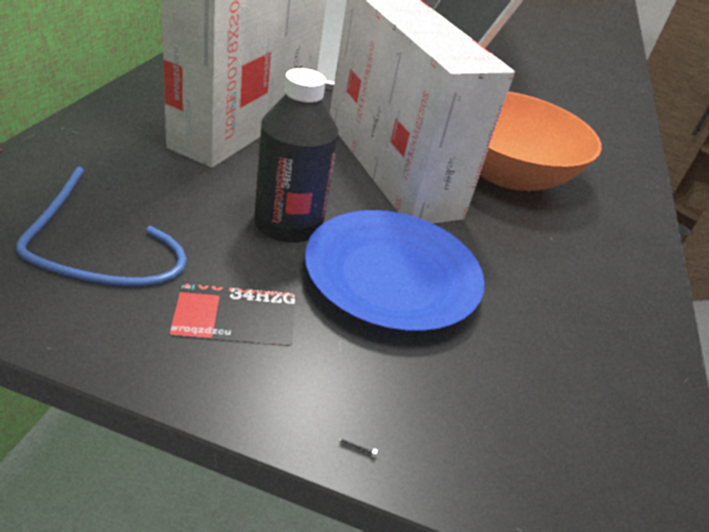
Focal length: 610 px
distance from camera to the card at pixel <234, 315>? 45.2 cm
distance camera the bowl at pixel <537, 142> 71.7 cm
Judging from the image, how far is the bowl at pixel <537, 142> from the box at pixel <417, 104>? 24.4 cm
